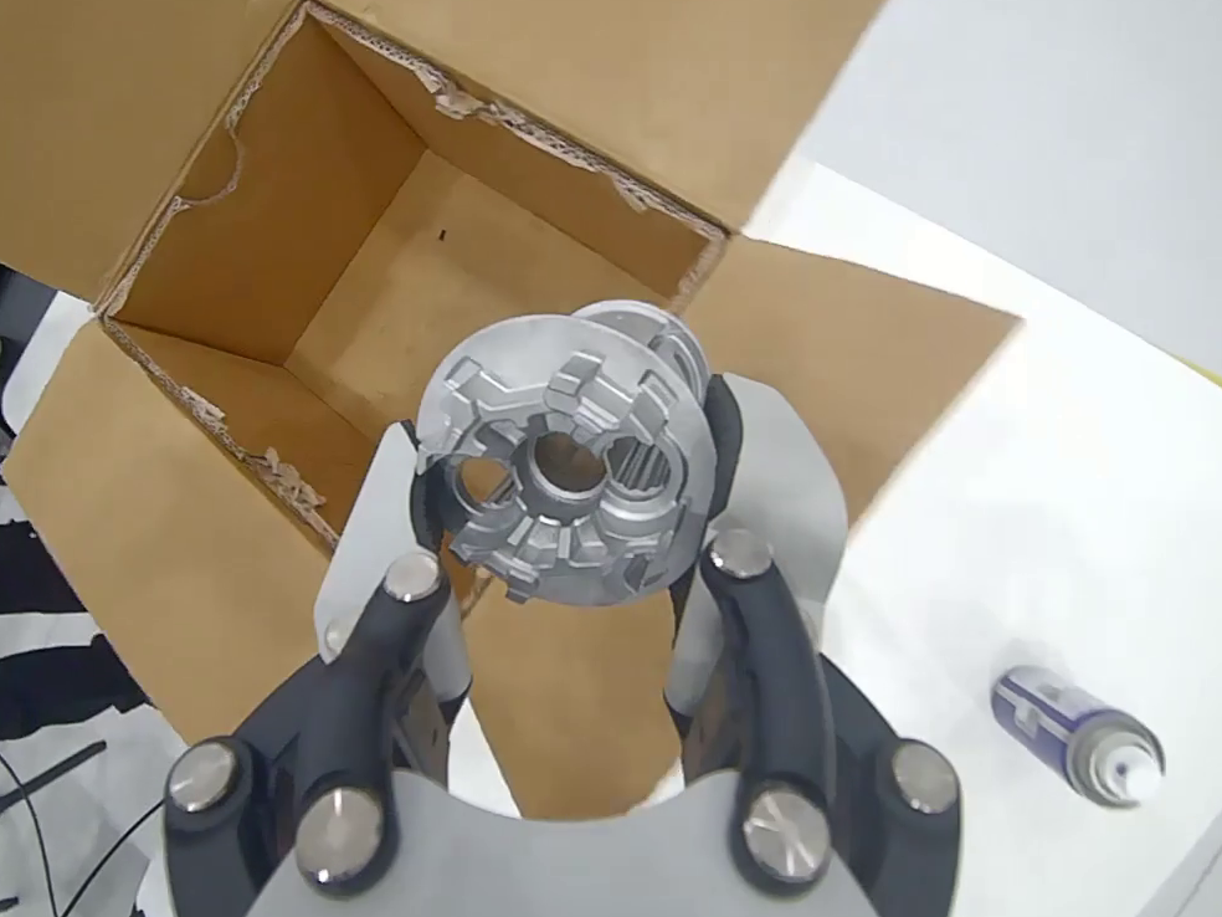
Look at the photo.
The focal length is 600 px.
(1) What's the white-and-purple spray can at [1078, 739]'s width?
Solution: Best guess: 40 millimeters.
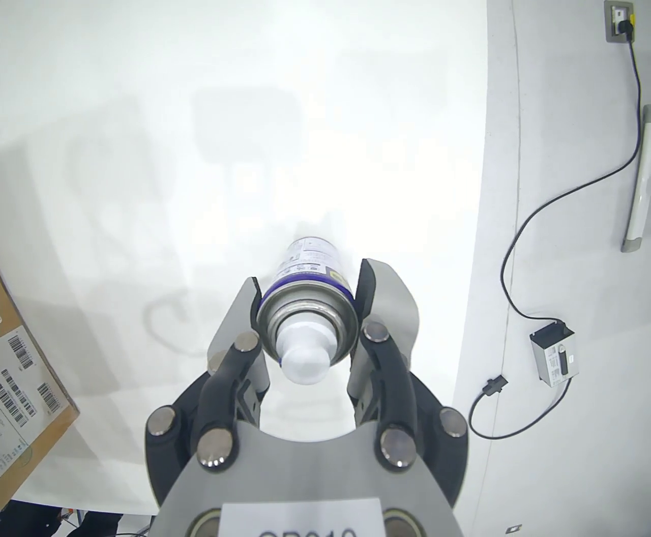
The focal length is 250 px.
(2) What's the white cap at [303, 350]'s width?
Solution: Best guess: 21 millimeters.
